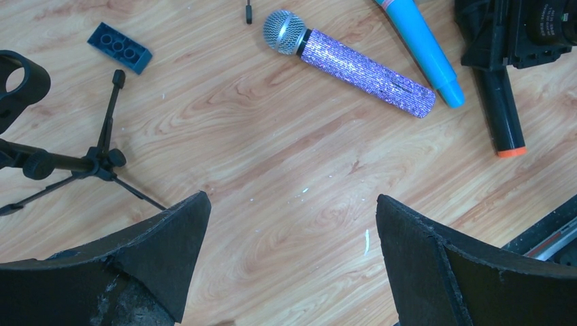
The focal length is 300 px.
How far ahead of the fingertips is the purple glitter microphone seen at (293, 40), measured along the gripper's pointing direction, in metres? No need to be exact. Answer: 0.27 metres.
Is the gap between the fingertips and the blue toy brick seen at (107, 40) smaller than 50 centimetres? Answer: Yes.
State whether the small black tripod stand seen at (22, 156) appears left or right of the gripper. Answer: Left.
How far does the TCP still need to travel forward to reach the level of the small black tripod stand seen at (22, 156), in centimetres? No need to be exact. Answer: 6 centimetres.
